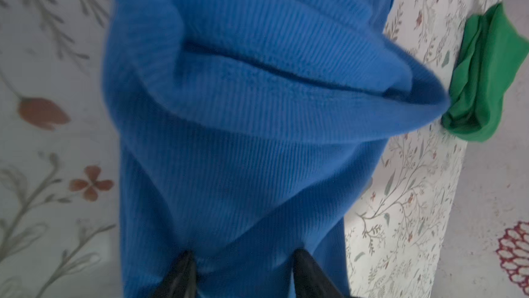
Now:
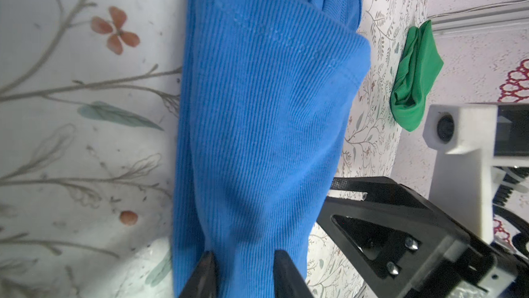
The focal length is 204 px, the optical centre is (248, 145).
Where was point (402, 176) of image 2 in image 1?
[476, 184]
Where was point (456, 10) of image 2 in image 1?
out of view
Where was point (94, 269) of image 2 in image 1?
out of view
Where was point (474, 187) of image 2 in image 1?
out of view
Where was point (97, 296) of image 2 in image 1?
out of view
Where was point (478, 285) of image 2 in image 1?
out of view
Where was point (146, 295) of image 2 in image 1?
out of view
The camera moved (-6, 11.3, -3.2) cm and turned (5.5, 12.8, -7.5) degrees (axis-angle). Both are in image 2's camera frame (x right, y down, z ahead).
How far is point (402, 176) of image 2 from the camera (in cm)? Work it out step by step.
Match in image 1: (476, 184)
Lens distortion: small
With the camera's turn undone = (476, 184) rotated by (-5.5, -12.8, 7.5) degrees = (391, 218)
Shift in y = 218 - 176 = 42 px
Pixels from centre = 218 - 145 = 73 px
Depth = (focal length * move down - pixels from centre * move ahead) / shift = (204 * 11.3 - 73 * (-3.2)) / 42 = (2305.2 - (-233.6)) / 42 = 2538.8 / 42 = 60.4 cm
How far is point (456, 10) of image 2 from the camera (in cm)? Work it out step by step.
Match in image 1: out of view, so can't triangulate
Estimated depth ~ 55.1 cm
